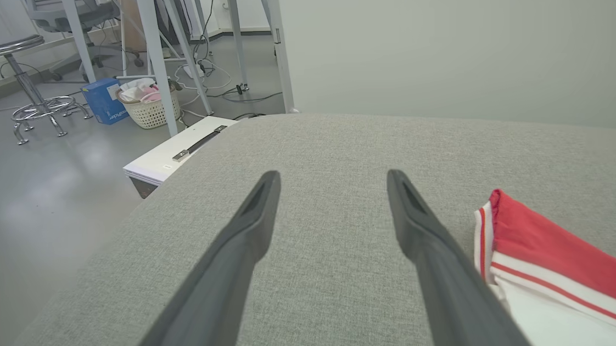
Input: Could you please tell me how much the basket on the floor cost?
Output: I can't tell the basket's price from the photo.
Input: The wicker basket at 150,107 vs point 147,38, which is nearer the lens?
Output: Point 147,38, I think.
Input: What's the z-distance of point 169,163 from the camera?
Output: It's about 30.4 in away.
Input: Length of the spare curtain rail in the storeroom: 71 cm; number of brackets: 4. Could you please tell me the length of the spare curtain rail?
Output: 71 cm
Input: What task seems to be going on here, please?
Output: Possibly handling or folding fabric
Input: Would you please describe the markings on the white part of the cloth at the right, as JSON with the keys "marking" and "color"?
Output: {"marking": "stripe", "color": "red"}
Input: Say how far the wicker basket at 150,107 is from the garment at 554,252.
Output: Roughly 59.1 in.
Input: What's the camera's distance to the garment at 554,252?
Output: Estimated at 7.1 in.
